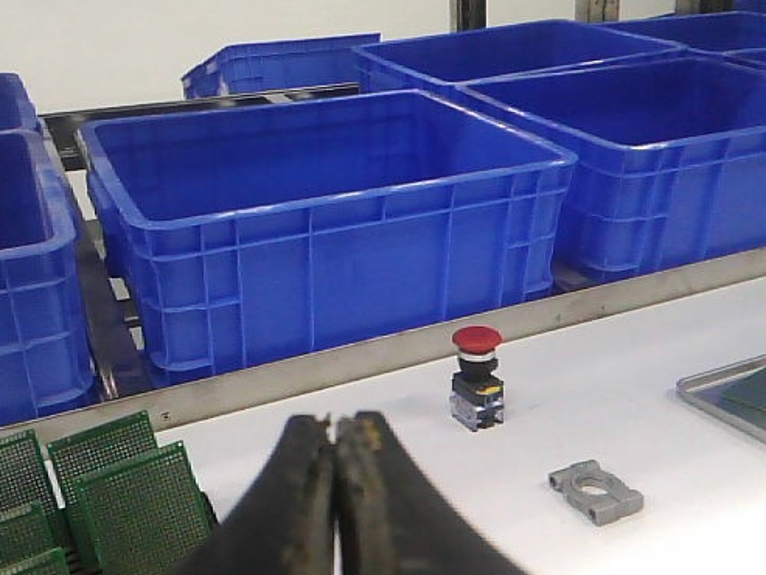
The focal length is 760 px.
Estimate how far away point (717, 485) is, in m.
0.524
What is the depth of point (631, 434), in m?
0.583
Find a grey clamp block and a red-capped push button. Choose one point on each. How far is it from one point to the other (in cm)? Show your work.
Grey clamp block: pixel (608, 499), depth ~ 49.9 cm
Red-capped push button: pixel (477, 339), depth ~ 58.1 cm
Difference across the image ~ 12.0 cm
Depth difference = 58.1 - 49.9 = 8.2 cm
Straight-line distance = sqrt(difference across the image**2 + depth difference**2) = sqrt(12.0**2 + 8.2**2) = 14.5 cm
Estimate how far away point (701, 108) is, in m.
1.035
